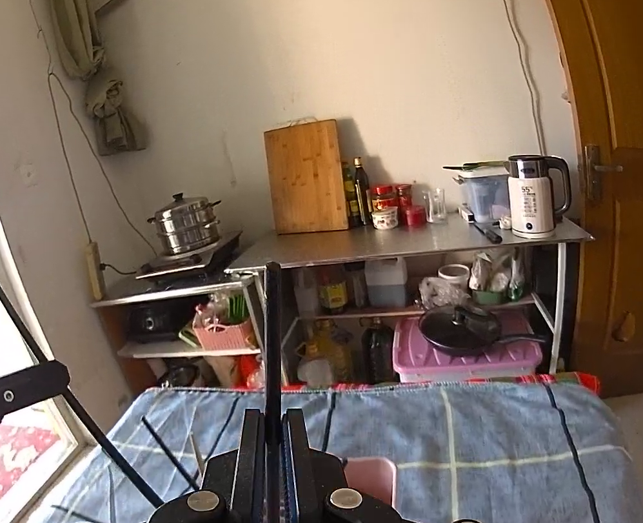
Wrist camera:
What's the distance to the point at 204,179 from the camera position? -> 5.7 feet
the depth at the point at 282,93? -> 5.1 feet
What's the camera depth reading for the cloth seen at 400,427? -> 1.6 feet
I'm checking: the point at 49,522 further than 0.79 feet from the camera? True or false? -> true
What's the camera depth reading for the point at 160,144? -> 5.6 feet
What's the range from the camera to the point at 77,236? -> 4.6 feet
